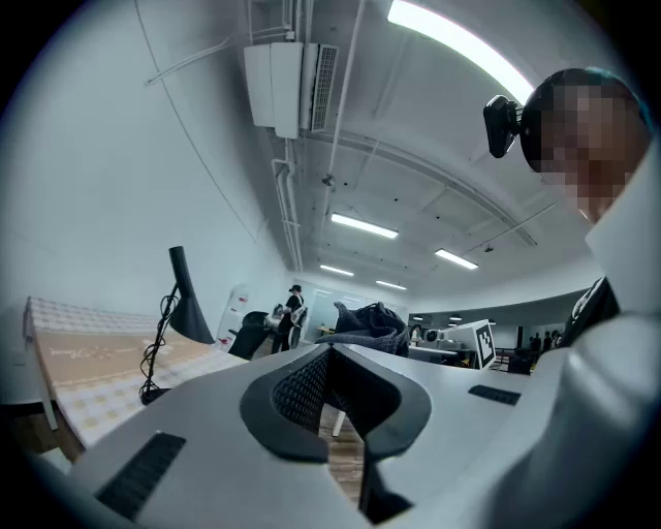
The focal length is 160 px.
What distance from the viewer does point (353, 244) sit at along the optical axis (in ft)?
16.671

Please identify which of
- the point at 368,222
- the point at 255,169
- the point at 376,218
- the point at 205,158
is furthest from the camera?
the point at 376,218

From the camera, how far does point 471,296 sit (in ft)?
14.005

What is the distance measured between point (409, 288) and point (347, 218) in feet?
15.791

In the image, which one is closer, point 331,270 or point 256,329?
point 256,329

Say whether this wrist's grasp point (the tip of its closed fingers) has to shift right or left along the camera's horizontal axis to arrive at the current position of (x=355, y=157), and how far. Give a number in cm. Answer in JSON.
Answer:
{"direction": "right", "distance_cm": 41.8}

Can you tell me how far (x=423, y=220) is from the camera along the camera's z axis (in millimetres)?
3142

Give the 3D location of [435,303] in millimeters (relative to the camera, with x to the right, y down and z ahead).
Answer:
(4064, 1437, 5244)

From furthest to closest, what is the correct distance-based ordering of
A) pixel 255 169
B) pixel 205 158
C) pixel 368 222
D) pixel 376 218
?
pixel 376 218 > pixel 368 222 > pixel 255 169 > pixel 205 158

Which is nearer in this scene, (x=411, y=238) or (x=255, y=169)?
(x=255, y=169)

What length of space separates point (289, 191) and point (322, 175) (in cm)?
104.7

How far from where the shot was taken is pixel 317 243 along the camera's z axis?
5783mm

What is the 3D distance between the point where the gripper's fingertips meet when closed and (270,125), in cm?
208.7

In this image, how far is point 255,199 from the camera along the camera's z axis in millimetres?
2322

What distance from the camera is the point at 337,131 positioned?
4.491 ft

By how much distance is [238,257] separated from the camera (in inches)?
89.91

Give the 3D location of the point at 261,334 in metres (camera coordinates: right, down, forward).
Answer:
(-0.630, 0.637, 1.317)

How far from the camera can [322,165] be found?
8.414ft

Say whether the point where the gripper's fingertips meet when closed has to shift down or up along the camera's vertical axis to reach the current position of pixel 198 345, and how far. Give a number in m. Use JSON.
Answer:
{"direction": "down", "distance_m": 0.497}

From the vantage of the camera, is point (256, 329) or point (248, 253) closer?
point (256, 329)

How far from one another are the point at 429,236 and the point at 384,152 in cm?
256.9

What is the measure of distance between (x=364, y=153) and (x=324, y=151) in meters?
0.713

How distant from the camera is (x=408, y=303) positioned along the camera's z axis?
225.55 inches

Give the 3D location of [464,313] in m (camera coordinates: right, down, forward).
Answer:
(5.048, 1.790, 4.639)

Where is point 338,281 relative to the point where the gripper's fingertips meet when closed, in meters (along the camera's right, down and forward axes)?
(0.317, 0.535, 5.699)

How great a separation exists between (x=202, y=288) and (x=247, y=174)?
1630 millimetres

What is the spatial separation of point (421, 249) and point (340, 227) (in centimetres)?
249.8
